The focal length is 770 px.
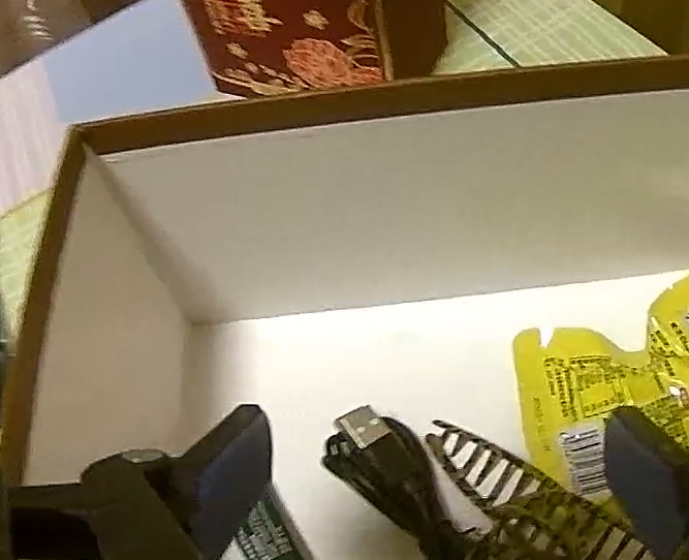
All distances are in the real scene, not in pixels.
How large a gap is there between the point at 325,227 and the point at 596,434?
11.2 cm

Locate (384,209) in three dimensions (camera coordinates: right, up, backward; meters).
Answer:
(0.012, 0.022, -0.241)

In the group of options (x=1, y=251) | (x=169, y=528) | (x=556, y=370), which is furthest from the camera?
(x=1, y=251)

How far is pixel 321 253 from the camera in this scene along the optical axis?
26.0 cm

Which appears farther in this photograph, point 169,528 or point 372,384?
point 372,384

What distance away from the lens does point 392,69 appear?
1.015 ft

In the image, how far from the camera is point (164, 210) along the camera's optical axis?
9.44 inches

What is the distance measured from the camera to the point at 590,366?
0.840 feet

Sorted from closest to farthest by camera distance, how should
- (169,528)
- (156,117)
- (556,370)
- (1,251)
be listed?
(169,528) → (156,117) → (556,370) → (1,251)

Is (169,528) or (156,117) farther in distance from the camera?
(156,117)

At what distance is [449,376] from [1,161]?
0.263m

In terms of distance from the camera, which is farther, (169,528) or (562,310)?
(562,310)

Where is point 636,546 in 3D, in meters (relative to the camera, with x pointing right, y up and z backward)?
(0.091, -0.086, -0.223)

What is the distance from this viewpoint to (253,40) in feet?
1.058

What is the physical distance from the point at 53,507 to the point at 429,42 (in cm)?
28.5

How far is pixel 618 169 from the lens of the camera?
22.5 centimetres

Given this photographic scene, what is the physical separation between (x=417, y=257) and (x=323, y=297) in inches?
1.60

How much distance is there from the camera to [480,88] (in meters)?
0.201

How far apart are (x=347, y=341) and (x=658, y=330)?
113mm

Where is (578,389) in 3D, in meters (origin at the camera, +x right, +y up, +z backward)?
(0.079, -0.038, -0.252)

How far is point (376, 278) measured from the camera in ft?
0.894

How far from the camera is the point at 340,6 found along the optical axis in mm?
284
